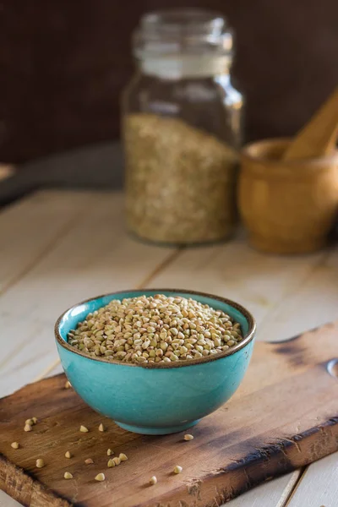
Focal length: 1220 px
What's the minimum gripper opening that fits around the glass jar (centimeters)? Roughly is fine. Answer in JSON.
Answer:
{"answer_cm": 11}
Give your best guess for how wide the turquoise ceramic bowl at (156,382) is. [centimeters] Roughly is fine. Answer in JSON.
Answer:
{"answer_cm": 10}
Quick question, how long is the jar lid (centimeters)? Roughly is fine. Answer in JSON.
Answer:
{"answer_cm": 9}
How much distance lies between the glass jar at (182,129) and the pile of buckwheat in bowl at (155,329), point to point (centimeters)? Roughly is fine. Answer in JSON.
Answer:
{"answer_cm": 42}
